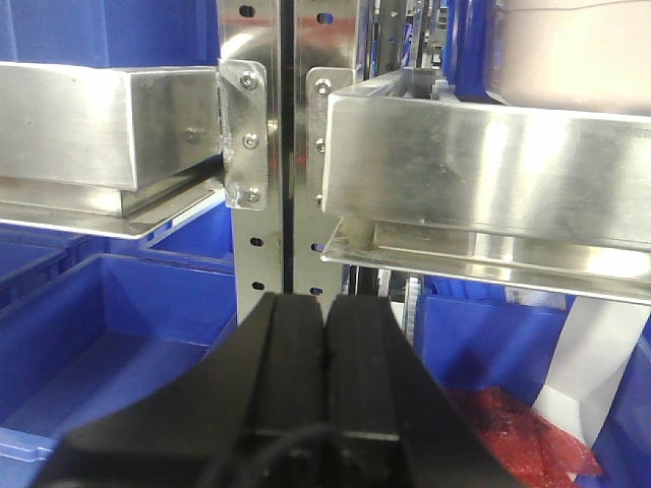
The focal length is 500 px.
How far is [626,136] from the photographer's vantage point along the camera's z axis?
256mm

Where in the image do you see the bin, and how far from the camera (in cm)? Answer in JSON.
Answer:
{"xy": [570, 52], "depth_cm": 46.8}

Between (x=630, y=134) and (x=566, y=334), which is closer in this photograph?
(x=630, y=134)

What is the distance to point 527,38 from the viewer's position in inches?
18.64

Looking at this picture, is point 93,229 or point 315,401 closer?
point 315,401

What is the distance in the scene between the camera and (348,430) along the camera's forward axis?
0.070 m

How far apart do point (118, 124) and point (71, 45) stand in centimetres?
14.3

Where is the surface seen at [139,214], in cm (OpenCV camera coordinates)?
(-12.3, -0.5, 35.7)

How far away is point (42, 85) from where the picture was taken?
0.294m

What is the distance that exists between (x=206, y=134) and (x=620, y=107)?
15.17 inches

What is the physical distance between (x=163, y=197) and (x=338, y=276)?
7.25 inches

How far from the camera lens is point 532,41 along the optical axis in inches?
18.52

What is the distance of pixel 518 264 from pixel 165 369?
0.742 metres

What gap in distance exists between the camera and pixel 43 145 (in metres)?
0.310

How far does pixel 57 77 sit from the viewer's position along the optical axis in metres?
0.292

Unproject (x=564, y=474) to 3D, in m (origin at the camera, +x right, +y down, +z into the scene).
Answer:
(0.402, 0.407, 0.814)

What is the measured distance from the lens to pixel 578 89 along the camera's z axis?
0.480m

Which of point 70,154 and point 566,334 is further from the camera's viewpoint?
point 566,334
